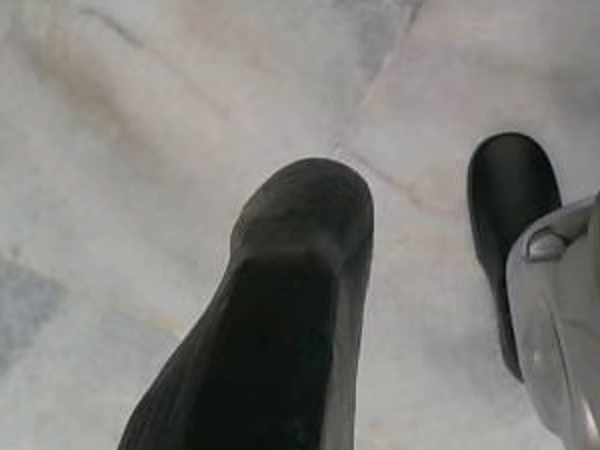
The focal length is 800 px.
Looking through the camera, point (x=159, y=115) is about 64 cm away.
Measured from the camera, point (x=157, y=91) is 64 cm away.
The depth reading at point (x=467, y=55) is 60 cm.
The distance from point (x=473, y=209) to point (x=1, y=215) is 37 cm.
